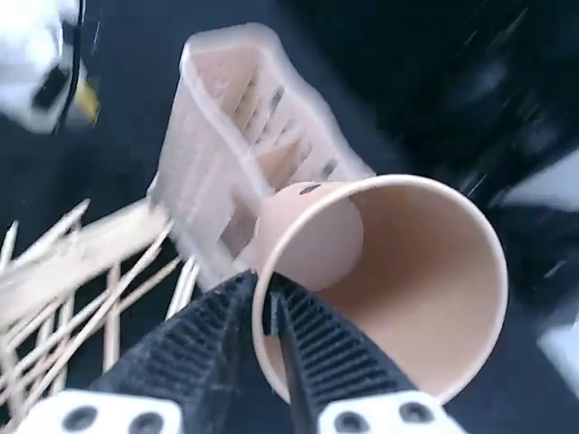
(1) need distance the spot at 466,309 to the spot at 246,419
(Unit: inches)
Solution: 9.4in.
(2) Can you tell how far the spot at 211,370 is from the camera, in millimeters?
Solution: 90mm.
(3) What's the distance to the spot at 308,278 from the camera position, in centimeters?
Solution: 20.8cm.
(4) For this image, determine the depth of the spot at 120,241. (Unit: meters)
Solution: 0.348m.
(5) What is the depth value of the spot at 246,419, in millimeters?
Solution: 325mm.
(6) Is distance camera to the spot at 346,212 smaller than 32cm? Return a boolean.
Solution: True
